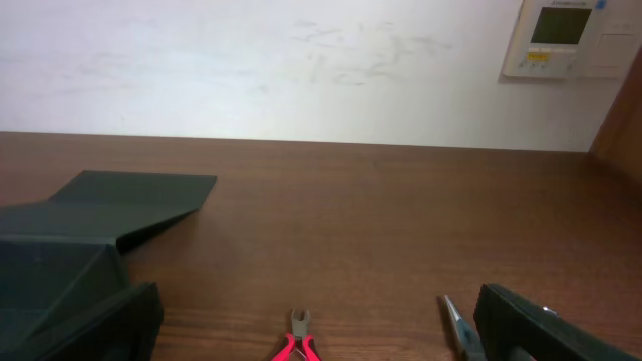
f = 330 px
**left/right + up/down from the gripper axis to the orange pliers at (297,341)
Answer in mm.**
left by 17 mm and down by 153 mm

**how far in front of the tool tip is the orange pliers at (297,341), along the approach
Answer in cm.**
roughly 10.9 cm

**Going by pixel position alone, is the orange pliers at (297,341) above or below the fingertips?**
below

